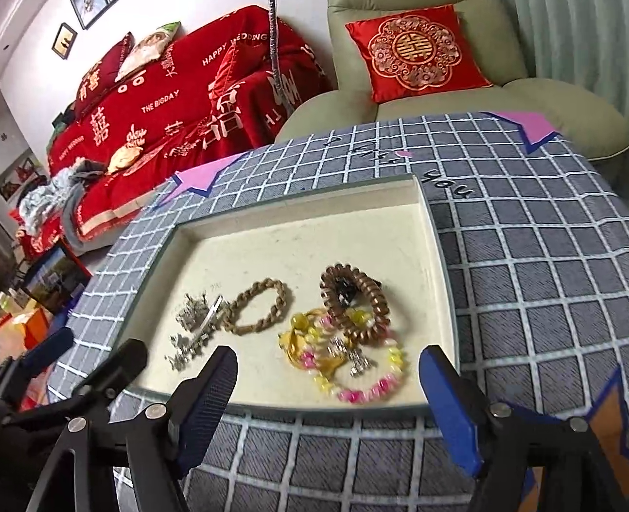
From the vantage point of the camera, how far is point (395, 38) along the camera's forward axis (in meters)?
0.79

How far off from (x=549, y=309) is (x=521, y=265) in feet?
0.15

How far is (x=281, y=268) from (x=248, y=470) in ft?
0.59

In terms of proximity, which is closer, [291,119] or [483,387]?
[483,387]

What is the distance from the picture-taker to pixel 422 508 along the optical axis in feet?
0.37

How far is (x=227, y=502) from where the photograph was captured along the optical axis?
0.14m

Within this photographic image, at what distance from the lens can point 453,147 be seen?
1.145ft

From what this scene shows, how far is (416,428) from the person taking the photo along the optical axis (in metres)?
0.15

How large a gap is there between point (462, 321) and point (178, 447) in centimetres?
19.1

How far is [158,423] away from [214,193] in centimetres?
43.5

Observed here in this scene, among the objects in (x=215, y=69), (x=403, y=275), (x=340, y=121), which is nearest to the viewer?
(x=403, y=275)

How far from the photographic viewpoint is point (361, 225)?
0.29 meters

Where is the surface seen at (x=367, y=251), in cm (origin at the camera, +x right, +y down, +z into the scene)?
(4.7, -0.4, 26.3)

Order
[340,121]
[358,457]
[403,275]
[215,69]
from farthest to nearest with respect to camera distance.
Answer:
1. [215,69]
2. [340,121]
3. [403,275]
4. [358,457]

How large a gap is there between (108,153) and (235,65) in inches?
54.93

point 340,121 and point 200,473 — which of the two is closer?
point 200,473

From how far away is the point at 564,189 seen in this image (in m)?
0.24

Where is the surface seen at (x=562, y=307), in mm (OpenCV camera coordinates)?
(185, 35, 164)

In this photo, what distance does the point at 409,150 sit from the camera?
37.2cm

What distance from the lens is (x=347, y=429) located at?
0.16 meters

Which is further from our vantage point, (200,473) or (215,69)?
(215,69)

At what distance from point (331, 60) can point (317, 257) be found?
4.886 feet

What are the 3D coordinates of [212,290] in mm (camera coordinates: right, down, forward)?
(-104, 34, 291)
